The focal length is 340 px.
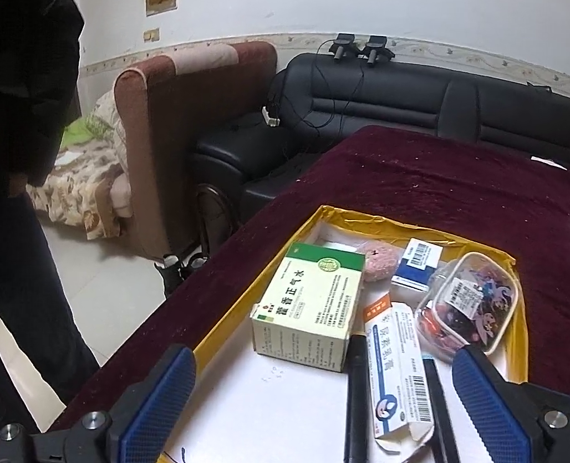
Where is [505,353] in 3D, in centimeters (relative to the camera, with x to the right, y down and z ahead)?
(18.9, 10.5, 23.7)

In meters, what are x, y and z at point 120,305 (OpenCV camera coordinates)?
(-0.745, 0.317, 1.373)

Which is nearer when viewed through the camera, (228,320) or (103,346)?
(228,320)

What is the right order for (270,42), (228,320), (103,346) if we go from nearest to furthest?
(228,320) < (103,346) < (270,42)

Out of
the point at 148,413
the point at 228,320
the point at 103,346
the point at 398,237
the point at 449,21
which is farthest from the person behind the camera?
the point at 449,21

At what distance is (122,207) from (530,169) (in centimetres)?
156.4

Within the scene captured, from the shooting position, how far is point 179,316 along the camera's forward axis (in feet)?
0.985

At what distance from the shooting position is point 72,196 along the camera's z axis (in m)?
1.575

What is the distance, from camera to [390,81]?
1.434 m

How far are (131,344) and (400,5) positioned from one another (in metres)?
1.852

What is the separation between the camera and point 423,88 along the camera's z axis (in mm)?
1382

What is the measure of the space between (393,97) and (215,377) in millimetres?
1512

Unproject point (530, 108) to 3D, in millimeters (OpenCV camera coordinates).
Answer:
(1116, -601, 1206)

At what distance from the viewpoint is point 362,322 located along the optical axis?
284 millimetres

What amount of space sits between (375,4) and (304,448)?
1902 millimetres

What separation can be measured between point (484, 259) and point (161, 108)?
1.239 meters

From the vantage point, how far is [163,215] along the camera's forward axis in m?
1.402

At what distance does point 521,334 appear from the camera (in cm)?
21.4

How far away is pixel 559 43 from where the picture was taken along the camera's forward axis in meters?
1.108

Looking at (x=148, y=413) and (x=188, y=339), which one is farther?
(x=188, y=339)

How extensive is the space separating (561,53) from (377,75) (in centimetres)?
101.9

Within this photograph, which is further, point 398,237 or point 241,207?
point 241,207

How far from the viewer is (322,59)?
5.206 feet
